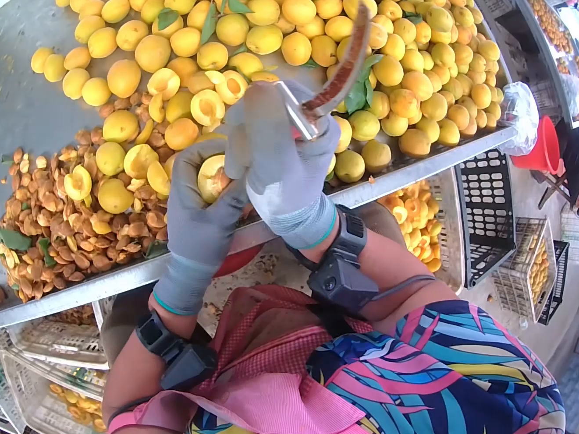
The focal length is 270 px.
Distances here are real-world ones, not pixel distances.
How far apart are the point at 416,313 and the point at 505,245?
84.4 cm

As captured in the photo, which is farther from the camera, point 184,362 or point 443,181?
point 443,181

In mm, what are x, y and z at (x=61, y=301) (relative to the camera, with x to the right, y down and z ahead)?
(-294, 114, 246)

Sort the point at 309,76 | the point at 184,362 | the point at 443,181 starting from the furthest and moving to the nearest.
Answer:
1. the point at 443,181
2. the point at 309,76
3. the point at 184,362

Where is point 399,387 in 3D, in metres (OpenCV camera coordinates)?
(0.095, 0.144, 0.181)

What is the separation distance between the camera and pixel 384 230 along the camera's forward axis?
337 millimetres

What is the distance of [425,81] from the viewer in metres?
0.33

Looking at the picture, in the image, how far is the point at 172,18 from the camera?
0.26m

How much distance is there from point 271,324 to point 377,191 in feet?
0.83

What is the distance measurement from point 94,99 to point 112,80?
0.118ft

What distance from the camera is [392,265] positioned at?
261mm

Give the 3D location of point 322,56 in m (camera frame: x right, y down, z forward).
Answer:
(0.051, -0.229, 0.334)

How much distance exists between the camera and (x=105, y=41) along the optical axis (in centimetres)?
24.6

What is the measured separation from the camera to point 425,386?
0.545ft

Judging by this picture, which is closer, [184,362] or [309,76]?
[184,362]

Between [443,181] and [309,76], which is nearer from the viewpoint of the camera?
[309,76]

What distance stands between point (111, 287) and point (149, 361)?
0.341 feet

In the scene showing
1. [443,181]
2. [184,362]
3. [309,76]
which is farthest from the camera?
[443,181]

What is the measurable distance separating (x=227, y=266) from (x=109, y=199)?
266 mm

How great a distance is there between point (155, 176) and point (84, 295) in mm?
182

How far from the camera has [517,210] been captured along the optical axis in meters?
1.19

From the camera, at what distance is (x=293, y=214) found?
0.20 m

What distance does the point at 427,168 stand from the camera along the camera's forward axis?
365 millimetres
